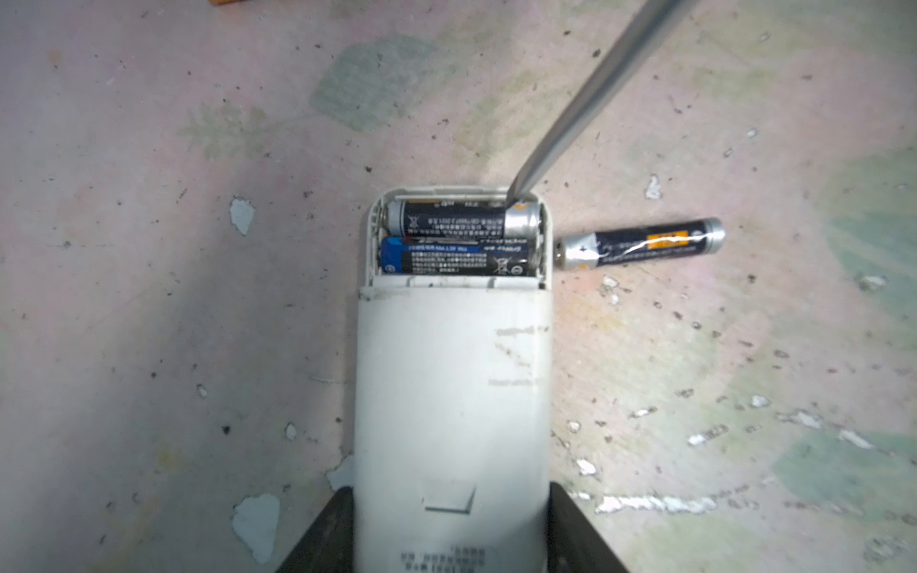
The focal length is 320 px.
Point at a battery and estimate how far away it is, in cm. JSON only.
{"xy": [695, 237], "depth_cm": 9.1}
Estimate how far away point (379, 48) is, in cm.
11.3
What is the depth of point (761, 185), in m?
0.10
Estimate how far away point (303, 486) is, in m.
0.11
